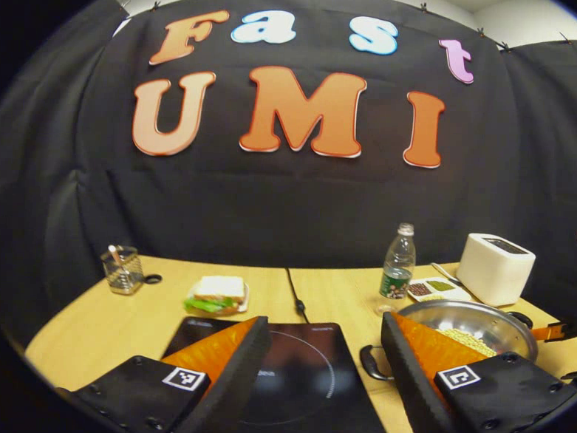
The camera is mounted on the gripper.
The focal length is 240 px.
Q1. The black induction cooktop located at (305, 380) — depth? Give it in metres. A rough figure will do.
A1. About 0.24 metres

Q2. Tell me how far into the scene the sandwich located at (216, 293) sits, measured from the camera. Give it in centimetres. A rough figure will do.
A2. About 46 centimetres

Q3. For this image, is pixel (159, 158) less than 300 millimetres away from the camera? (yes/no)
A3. No

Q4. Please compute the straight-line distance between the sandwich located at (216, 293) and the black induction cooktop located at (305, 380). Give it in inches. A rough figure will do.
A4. About 11 inches

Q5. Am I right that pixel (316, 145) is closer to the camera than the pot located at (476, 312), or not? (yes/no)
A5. No

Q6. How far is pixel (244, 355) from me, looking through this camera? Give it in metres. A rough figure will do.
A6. About 0.10 metres

